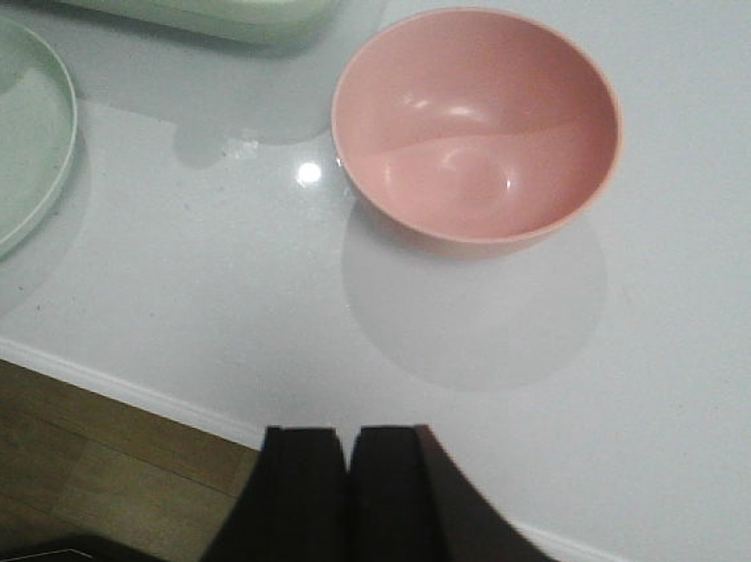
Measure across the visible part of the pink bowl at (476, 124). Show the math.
Actual size ≈ 13.6 cm
Opposite edges: (338, 81), (611, 172)
Apparent size = sqrt((611 - 338)^2 + (172 - 81)^2) = 288 px
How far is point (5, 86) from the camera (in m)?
0.382
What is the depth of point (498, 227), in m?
0.340
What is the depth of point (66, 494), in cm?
104.0
